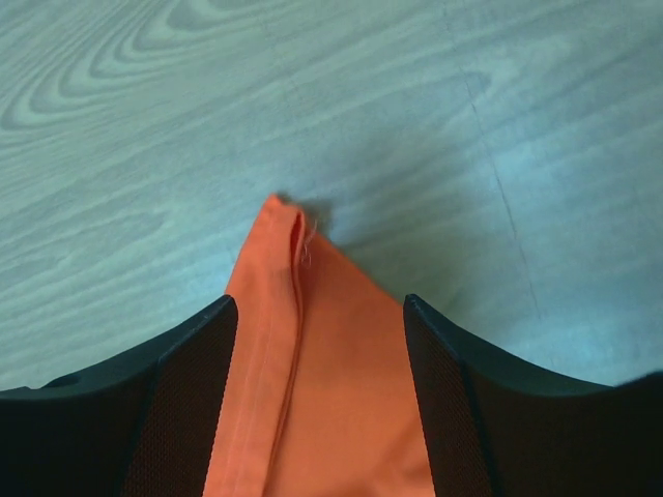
The depth of the orange sleeve point near x=332, y=393 is 7.2 in.
The orange sleeve point near x=332, y=393 and point x=593, y=362 are 4.2 in apart.
Of point x=580, y=130 and point x=169, y=373, the lower depth value goes to point x=169, y=373.
